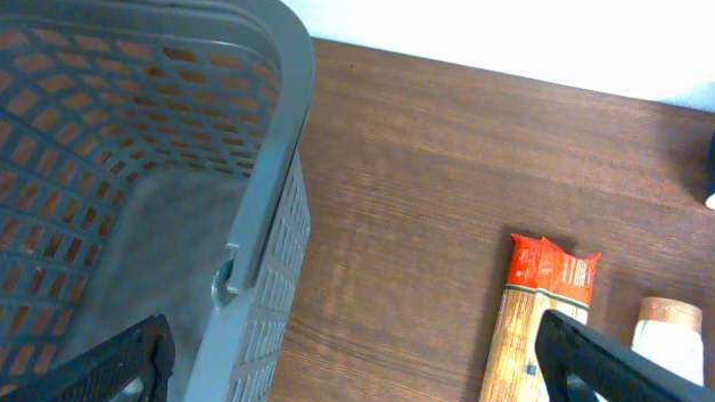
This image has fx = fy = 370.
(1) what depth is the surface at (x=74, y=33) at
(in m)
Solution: 0.27 meters.
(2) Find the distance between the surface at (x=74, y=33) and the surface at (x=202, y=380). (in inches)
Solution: 11 inches.
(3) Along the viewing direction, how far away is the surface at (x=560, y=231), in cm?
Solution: 44 centimeters.
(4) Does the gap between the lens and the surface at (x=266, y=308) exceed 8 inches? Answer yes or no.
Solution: Yes.
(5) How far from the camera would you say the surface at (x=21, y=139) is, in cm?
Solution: 31 centimeters.
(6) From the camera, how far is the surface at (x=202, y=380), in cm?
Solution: 15 centimeters.
